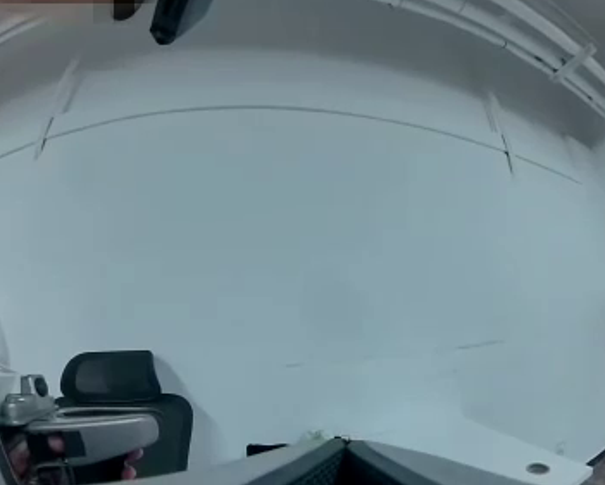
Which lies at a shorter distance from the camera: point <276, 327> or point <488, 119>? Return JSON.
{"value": "point <276, 327>"}
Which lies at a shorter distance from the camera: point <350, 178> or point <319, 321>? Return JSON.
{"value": "point <319, 321>"}
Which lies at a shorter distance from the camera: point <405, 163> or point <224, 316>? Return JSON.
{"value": "point <224, 316>"}
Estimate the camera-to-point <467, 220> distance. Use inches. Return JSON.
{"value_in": 43.9}
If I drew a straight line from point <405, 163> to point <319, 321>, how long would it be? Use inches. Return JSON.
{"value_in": 32.5}
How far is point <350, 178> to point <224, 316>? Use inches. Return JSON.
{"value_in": 29.0}
